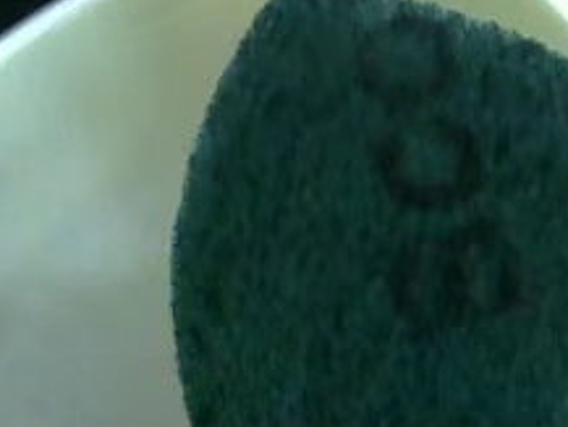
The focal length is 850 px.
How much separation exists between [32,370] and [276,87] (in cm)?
4.9

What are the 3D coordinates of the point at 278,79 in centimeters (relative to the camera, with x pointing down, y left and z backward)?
(-1.1, 0.0, -7.6)

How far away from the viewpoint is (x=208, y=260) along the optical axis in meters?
0.075

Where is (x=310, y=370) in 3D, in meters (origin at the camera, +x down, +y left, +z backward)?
(0.013, -0.002, -0.071)

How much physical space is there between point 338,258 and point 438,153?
0.012 meters

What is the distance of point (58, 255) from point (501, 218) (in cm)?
5.5

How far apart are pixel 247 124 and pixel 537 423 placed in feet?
0.117

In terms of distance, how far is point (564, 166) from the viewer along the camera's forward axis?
0.072 m

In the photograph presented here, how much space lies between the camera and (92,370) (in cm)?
10.3

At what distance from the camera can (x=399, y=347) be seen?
0.069 m

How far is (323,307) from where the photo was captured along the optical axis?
71 mm

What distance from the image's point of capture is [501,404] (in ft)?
0.224

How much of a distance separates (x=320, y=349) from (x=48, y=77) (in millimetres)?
49

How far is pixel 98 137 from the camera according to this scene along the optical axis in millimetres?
103

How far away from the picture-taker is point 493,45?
0.243ft

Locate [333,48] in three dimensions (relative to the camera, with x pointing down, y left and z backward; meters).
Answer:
(-0.014, -0.005, -0.075)

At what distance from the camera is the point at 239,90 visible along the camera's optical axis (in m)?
0.077
